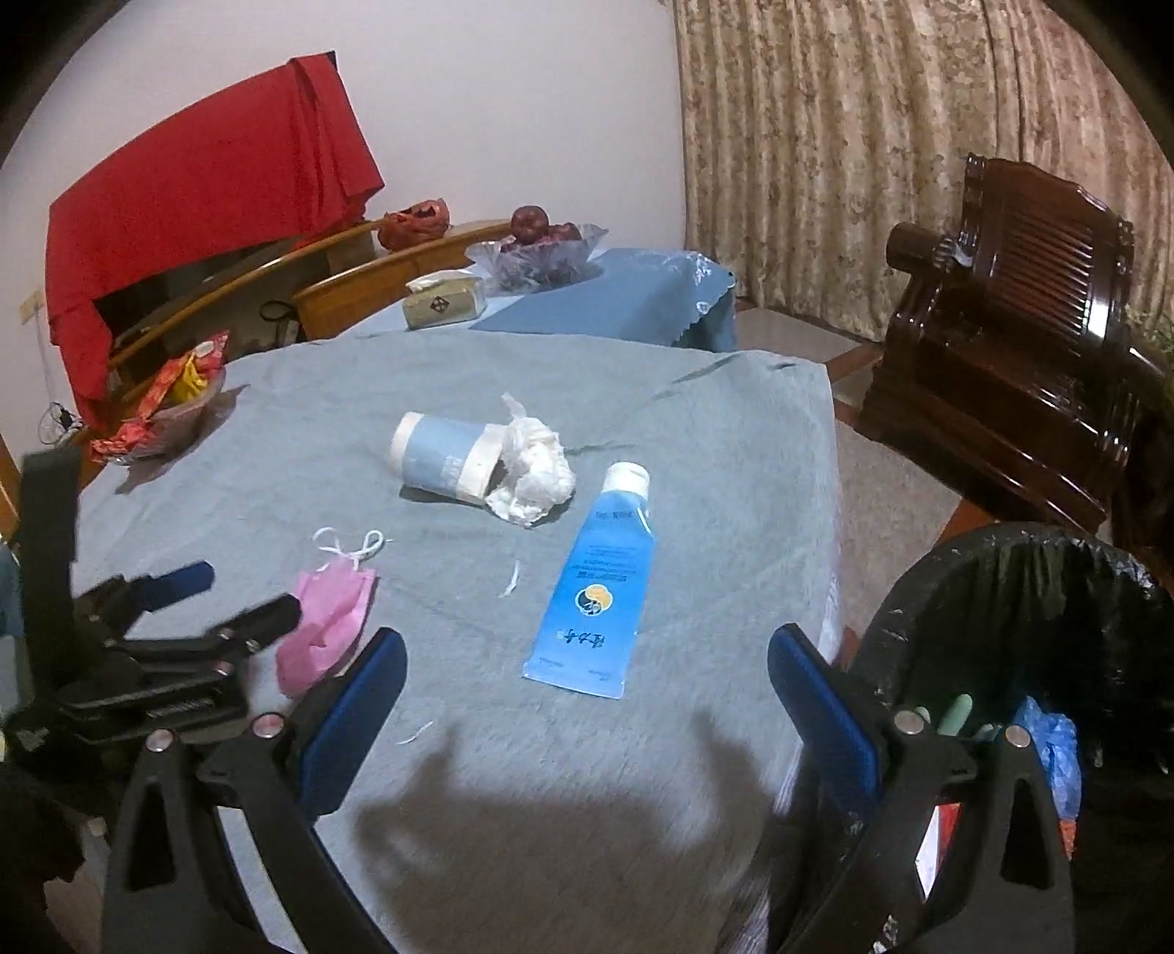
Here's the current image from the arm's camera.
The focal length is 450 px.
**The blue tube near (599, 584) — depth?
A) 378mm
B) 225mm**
B

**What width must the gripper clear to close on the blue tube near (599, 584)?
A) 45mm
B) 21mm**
A

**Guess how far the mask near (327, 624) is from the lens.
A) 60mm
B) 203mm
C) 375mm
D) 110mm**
B

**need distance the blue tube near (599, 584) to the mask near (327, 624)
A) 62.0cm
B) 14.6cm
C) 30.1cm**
B

